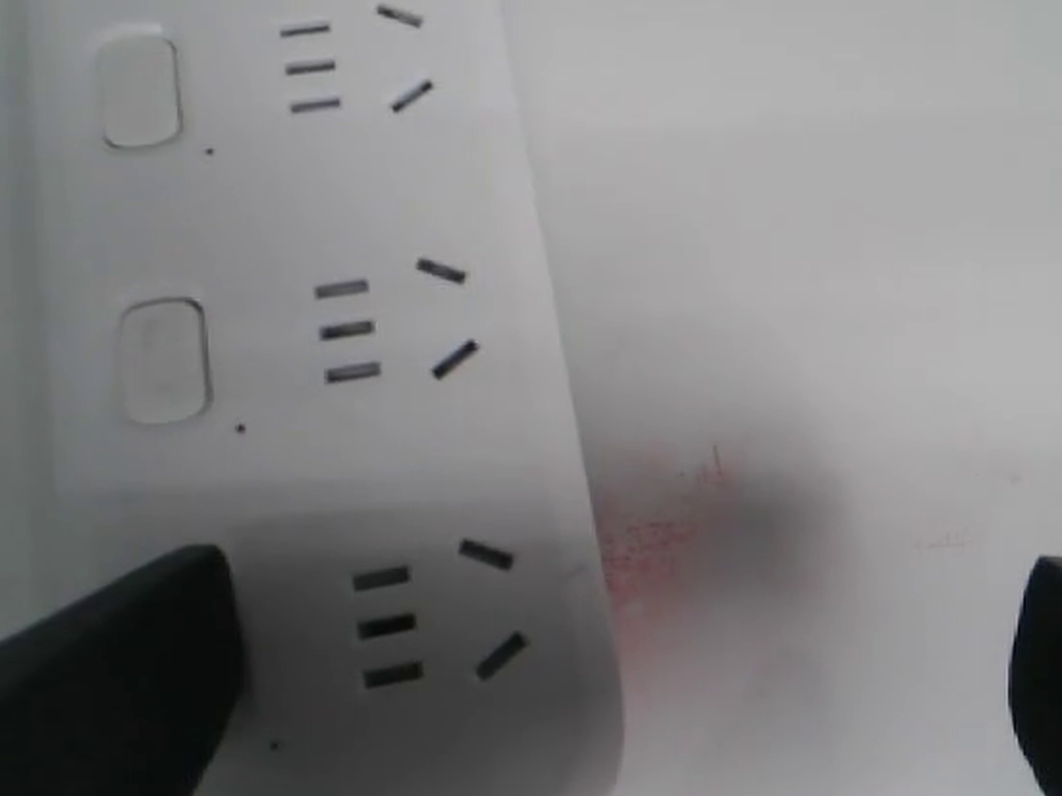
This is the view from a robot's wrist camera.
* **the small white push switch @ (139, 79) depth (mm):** 136
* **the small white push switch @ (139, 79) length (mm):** 17
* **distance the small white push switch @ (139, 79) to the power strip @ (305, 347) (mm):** 46
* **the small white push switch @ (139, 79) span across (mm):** 11
